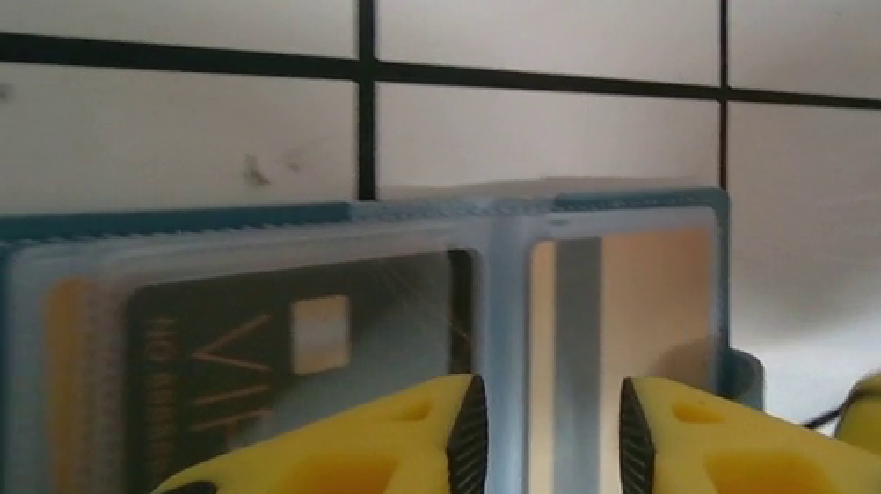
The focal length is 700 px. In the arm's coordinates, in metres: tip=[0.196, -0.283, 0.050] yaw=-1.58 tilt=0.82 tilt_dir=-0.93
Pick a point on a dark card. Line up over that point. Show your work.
Dark card: at (283, 345)
Where the gripper would land: (418, 350)
Offset right in the image ≈ -0.023 m
Offset up in the image ≈ 0.005 m
Image right, in the arm's axes = (cos(yaw), sin(yaw)) = (cos(-1.58), sin(-1.58)) = (-0.009, -1.000)
Image up, in the arm's axes = (-sin(yaw), cos(yaw)) = (1.000, -0.009)
Move = offset right * image right + offset up * image up = -0.023 * (-0.009, -1.000) + 0.005 * (1.000, -0.009) = (0.005, 0.023) m
Target = tip + move = (0.196, -0.283) + (0.005, 0.023) = (0.201, -0.260) m
Distance to move = sqrt(0.005^2 + 0.023^2) = 0.024 m
Lined up to begin with (within 0.02 m)? 0.024 >= 0.02, so no
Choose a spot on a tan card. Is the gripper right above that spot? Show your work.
Tan card: at (662, 292)
Where the gripper would land: (418, 350)
Offset right in the image ≈ 0.064 m
Offset up in the image ≈ 0.003 m
Image right, in the arm's axes = (cos(yaw), sin(yaw)) = (cos(-1.58), sin(-1.58)) = (-0.009, -1.000)
Image up, in the arm's axes = (-sin(yaw), cos(yaw)) = (1.000, -0.009)
Move = offset right * image right + offset up * image up = 0.064 * (-0.009, -1.000) + 0.003 * (1.000, -0.009) = (0.002, -0.064) m
Target = tip + move = (0.196, -0.283) + (0.002, -0.064) = (0.198, -0.347) m
Distance to move = sqrt(0.002^2 + (-0.064)^2) = 0.064 m
Lined up (within 0.02 m)? 0.064 >= 0.02, so no
